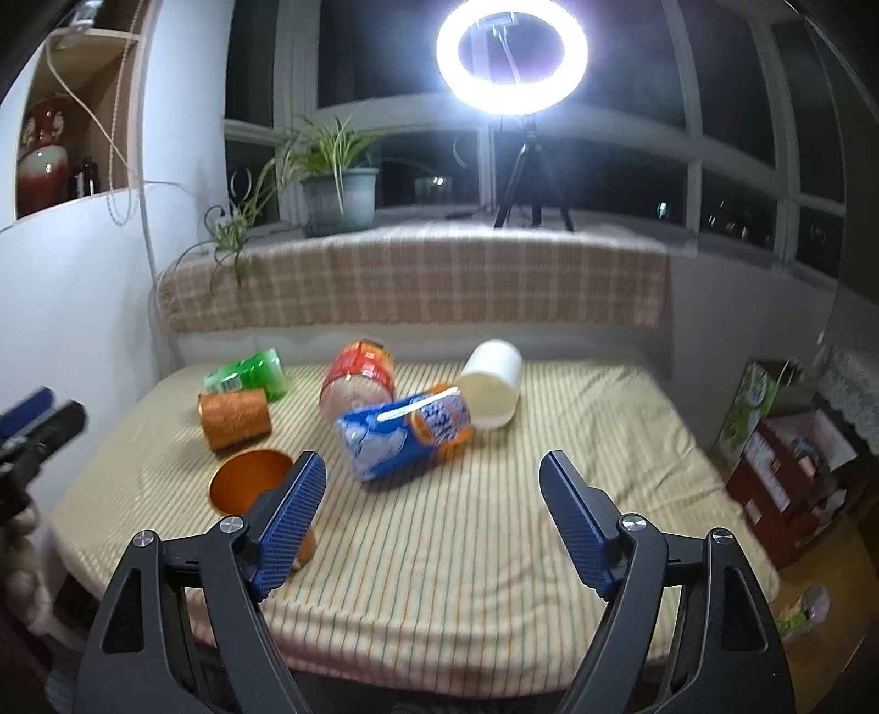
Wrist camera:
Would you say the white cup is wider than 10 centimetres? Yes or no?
no
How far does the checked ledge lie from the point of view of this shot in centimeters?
48.4
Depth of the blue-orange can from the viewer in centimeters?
30.0
